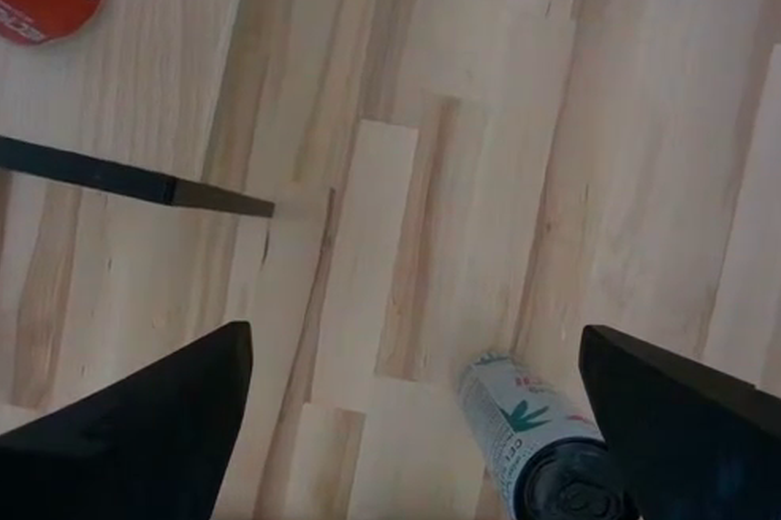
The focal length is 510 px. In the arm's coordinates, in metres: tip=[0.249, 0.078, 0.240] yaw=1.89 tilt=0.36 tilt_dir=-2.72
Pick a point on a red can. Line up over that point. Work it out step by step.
Red can: pixel (34, 7)
Spot straight below the gripper: (413, 295)
Gap right in the image ≈ -0.138 m
Gap up in the image ≈ 0.112 m
Image right, in the arm's axes = (cos(yaw), sin(yaw)) = (cos(1.89), sin(1.89)) = (-0.314, 0.949)
Image up, in the arm's axes = (-sin(yaw), cos(yaw)) = (-0.949, -0.314)
Move = gap right × image right + gap up × image up = -0.138 × (-0.314, 0.949) + 0.112 × (-0.949, -0.314) = (-0.063, -0.166) m
Goal = tip + move = (0.249, 0.078) + (-0.063, -0.166) = (0.186, -0.088) m
Distance to move = √((-0.063)² + (-0.166)²) = 0.178 m
Lined up to begin with (within 0.02 m)? 0.178 ≥ 0.02, so no
